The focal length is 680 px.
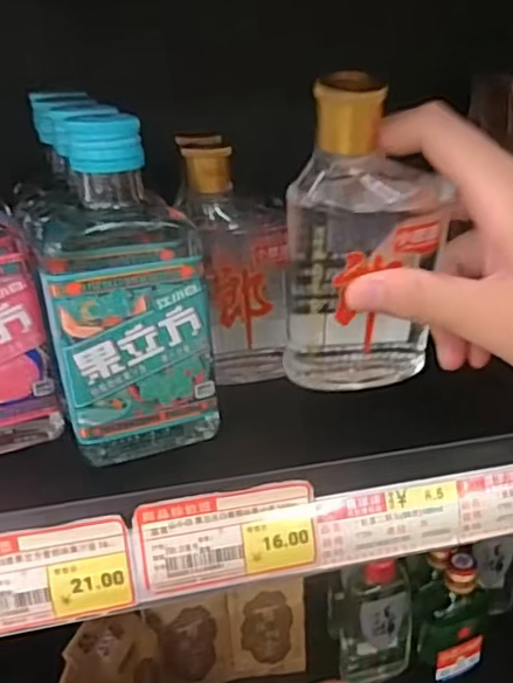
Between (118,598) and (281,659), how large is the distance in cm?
40.5

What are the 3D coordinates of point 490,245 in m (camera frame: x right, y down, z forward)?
(0.085, -0.035, 0.243)

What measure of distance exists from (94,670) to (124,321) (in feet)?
1.010

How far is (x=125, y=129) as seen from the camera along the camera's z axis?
0.949ft

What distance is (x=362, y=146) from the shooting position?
25.1 centimetres

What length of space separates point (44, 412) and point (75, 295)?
8.1 cm

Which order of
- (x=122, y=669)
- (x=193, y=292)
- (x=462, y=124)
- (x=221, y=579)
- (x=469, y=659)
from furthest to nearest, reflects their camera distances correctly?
(x=469, y=659) > (x=122, y=669) > (x=193, y=292) > (x=221, y=579) > (x=462, y=124)

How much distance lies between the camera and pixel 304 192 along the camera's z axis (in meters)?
0.262

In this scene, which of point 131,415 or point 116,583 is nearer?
point 116,583

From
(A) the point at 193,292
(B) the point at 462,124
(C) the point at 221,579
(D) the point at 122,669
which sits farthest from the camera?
(D) the point at 122,669

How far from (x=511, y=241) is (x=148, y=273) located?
0.491 feet

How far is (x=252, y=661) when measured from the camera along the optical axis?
611mm

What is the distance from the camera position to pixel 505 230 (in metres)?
0.235

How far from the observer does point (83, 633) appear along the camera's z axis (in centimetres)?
49.7

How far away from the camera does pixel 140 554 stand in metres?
0.268

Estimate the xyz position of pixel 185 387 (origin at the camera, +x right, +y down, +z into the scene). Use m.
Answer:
(-0.032, 0.022, 0.324)

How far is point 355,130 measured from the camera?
0.812 ft

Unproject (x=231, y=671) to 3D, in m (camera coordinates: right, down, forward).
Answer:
(-0.022, 0.299, 0.607)

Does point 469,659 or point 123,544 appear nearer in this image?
point 123,544

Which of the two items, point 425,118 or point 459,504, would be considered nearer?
point 425,118

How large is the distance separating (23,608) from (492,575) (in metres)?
0.507

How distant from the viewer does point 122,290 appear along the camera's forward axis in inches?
11.71

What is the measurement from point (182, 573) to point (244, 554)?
25 millimetres
